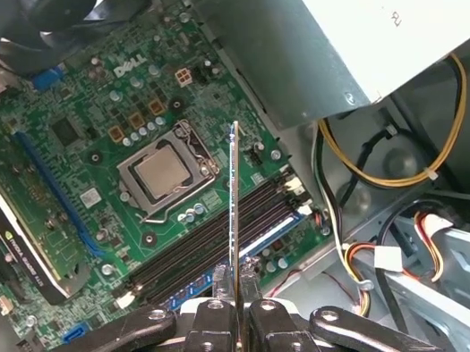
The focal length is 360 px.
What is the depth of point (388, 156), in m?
0.30
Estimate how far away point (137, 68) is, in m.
0.28
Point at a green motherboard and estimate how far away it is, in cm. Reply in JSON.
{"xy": [105, 150], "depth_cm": 27.4}
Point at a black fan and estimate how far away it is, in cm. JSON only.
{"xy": [23, 20], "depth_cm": 17.9}
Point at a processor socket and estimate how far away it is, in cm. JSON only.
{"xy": [173, 168], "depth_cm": 27.2}
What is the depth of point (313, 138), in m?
0.28
